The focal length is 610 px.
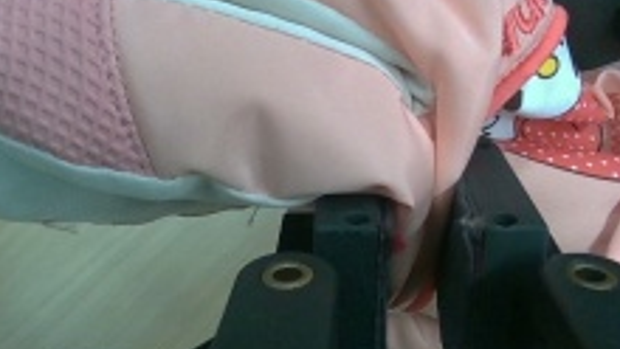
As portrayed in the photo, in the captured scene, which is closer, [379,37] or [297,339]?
[297,339]

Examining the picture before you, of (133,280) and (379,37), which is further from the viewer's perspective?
(133,280)

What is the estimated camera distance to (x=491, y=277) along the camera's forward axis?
73 mm

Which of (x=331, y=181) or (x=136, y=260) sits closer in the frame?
(x=331, y=181)

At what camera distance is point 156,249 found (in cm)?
34.0

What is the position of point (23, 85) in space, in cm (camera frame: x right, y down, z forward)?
(-3.5, -1.1, 7.7)

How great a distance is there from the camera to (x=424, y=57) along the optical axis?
0.085 metres

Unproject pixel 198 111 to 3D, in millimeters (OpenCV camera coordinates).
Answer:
(-14, -8, 81)

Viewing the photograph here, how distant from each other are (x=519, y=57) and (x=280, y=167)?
40 millimetres

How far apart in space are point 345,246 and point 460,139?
2.4 centimetres

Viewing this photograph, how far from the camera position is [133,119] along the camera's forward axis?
80 mm

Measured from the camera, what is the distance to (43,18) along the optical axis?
0.078 m

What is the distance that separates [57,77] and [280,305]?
0.132 ft

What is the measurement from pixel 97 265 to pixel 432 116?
0.283m

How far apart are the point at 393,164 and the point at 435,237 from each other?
1.6cm

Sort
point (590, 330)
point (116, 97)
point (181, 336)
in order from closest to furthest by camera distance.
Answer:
point (590, 330)
point (116, 97)
point (181, 336)

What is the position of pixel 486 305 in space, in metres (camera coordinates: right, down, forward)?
(0.021, 0.016, 0.073)

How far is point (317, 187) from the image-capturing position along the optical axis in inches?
3.40

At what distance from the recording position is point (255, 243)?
0.346 metres

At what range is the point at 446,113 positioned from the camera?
86mm

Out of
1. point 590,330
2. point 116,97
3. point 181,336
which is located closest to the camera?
point 590,330

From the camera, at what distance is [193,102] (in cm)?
8.1
